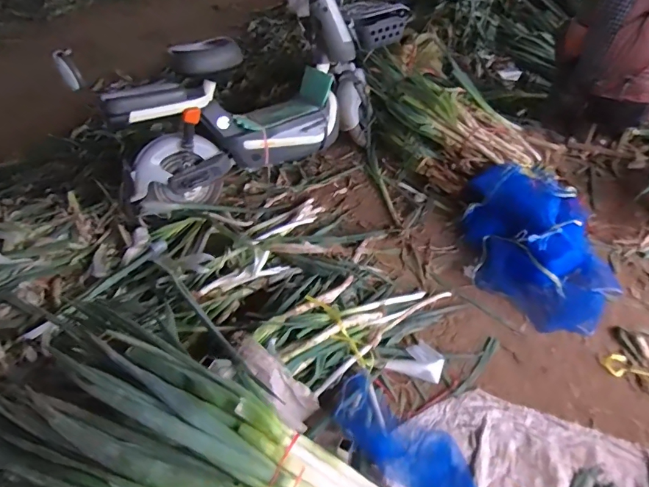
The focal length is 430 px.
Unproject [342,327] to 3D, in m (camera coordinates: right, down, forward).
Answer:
(0.058, 0.272, 1.398)

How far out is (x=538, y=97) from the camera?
7.535 feet

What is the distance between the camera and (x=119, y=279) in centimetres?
162.9

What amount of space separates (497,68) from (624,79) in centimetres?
79.9

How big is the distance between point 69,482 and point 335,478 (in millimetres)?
479

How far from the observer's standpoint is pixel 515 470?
1181 mm

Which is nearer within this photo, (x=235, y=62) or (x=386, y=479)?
(x=386, y=479)

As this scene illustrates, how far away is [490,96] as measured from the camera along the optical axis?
2.47m

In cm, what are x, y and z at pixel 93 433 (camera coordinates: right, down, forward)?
(-42.0, 34.6, 78.5)

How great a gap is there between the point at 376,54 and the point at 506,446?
1.67 metres

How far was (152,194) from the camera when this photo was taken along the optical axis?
5.942 feet

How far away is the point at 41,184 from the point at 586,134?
2.72 meters

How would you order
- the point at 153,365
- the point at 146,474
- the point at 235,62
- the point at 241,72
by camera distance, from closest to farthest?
1. the point at 146,474
2. the point at 153,365
3. the point at 235,62
4. the point at 241,72

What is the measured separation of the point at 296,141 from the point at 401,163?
1.691ft

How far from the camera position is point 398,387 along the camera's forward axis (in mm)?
1351

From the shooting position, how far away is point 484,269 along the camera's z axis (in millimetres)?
1621

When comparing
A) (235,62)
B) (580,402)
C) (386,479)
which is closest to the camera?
(386,479)

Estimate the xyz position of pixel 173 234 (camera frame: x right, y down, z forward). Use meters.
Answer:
(-0.646, -0.038, 1.846)

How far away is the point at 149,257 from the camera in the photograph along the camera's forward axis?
1740 mm

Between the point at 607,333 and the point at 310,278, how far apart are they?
1.03 meters

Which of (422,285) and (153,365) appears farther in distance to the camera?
(422,285)

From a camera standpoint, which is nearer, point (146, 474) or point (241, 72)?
point (146, 474)

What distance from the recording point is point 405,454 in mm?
1228
